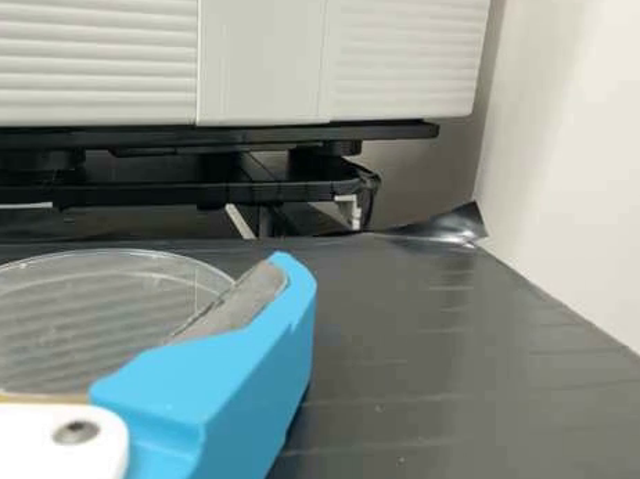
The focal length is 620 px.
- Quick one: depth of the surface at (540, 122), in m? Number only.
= 0.397
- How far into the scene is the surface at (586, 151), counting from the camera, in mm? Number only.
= 371
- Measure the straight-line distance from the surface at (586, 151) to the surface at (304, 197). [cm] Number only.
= 16.6
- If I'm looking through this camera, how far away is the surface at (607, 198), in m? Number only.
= 0.363
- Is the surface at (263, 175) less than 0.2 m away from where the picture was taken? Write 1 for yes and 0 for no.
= 0
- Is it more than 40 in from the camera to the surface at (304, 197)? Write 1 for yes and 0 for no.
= 0
